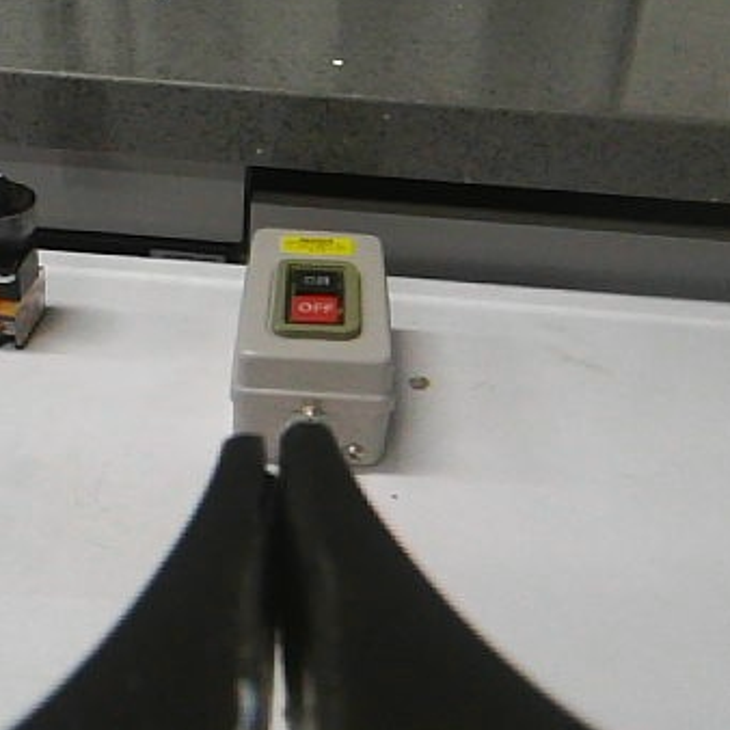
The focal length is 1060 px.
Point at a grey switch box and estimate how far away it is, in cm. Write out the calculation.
Location: (314, 348)
Opposite edges: (236, 342), (391, 350)
Size in the image = sqrt((391 - 236)^2 + (350 - 342)^2) = 155 px
Real size: about 5.6 cm
Depth = focal length * real size / size in the image = 1060 * 5.6 / 155 = 38.3 cm
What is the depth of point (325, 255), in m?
0.436
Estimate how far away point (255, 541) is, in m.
0.087
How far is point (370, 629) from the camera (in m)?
0.075
